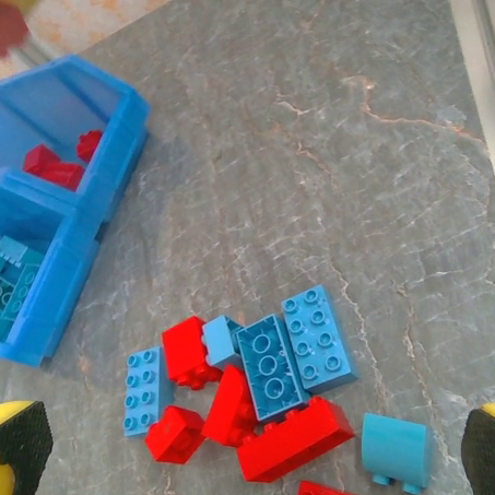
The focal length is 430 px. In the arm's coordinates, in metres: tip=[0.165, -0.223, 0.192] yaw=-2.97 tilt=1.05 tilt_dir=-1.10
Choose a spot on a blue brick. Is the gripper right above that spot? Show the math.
Blue brick: at (323, 357)
Going straight down, the gripper lands at: (405, 471)
Gap right in the image ≈ -0.039 m
Gap up in the image ≈ 0.067 m
Image right, in the arm's axes = (cos(yaw), sin(yaw)) = (cos(-2.97), sin(-2.97)) = (-0.985, -0.171)
Image up, in the arm's axes = (-sin(yaw), cos(yaw)) = (0.171, -0.985)
Move = gap right × image right + gap up × image up = -0.039 × (-0.985, -0.171) + 0.067 × (0.171, -0.985) = (0.050, -0.059) m
Target = tip + move = (0.165, -0.223) + (0.050, -0.059) = (0.215, -0.282) m
Length of the move = √(0.050² + (-0.059)²) = 0.077 m
Lined up (within 0.02 m)? 0.077 ≥ 0.02, so no
